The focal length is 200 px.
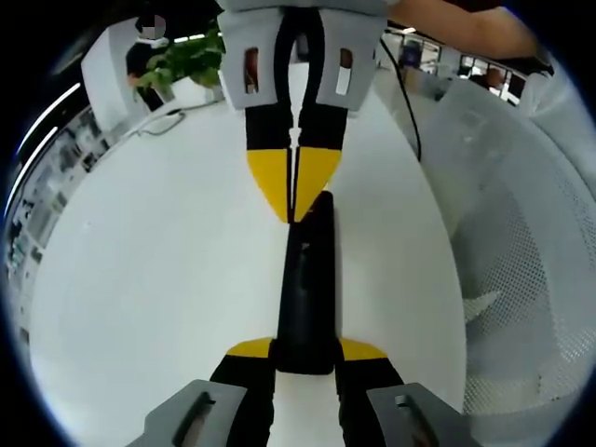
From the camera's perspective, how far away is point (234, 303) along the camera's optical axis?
14.2 cm

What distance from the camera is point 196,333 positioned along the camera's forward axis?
0.416 feet

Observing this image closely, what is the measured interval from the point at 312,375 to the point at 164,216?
235 millimetres

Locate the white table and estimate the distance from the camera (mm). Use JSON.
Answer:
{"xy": [158, 280], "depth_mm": 151}

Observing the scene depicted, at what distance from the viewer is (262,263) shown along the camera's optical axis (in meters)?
0.160

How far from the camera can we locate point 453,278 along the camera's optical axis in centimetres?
14.1

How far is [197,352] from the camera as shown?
4.68 inches

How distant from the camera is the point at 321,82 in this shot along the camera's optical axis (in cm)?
7.1

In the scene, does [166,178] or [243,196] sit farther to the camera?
[166,178]

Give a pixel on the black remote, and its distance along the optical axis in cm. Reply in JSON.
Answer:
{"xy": [307, 289], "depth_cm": 13.3}

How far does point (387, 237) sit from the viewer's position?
0.551ft

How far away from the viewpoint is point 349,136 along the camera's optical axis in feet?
0.877

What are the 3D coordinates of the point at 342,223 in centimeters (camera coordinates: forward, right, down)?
(17.8, 3.2, -1.5)

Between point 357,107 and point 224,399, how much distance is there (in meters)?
0.135

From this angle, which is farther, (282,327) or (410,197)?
(410,197)

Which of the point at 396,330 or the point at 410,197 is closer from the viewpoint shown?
the point at 396,330

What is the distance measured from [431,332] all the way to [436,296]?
3.1 cm

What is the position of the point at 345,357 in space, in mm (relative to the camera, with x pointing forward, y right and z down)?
(81, 18, 56)

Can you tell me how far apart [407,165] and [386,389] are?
0.837 ft
